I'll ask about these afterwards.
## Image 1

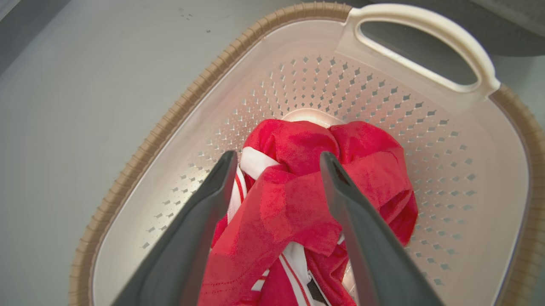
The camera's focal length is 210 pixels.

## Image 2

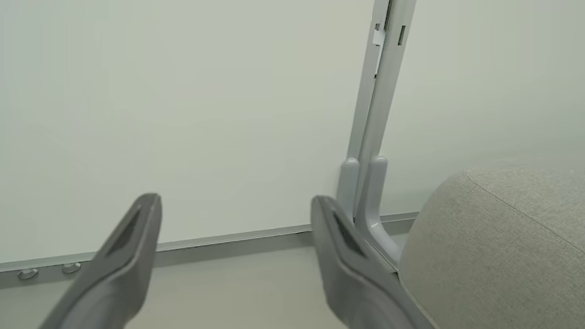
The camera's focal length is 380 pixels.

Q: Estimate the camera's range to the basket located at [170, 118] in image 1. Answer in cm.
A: Its depth is about 13.0 centimetres.
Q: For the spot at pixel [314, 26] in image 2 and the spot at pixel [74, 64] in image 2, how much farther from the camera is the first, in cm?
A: By about 13.5 centimetres.
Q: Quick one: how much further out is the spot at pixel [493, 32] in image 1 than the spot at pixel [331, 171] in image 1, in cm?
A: The gap is 12.7 centimetres.
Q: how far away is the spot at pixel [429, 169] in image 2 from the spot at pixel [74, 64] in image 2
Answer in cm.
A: My estimate is 76.5 centimetres.
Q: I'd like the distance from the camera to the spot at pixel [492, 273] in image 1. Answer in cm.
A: Maybe 13.5 centimetres.
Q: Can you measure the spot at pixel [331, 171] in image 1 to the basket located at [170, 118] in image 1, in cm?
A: They're about 10.1 centimetres apart.
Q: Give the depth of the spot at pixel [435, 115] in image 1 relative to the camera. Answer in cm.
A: That's 18.6 centimetres.
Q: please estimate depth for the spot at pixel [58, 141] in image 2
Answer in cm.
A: Somewhere near 57.3 centimetres.
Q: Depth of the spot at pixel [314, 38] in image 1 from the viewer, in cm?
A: Its depth is about 17.4 centimetres.
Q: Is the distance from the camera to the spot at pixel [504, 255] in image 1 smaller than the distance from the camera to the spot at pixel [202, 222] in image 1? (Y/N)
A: N
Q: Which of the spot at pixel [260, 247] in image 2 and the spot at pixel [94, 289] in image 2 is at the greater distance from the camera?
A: The spot at pixel [260, 247] in image 2 is deeper.
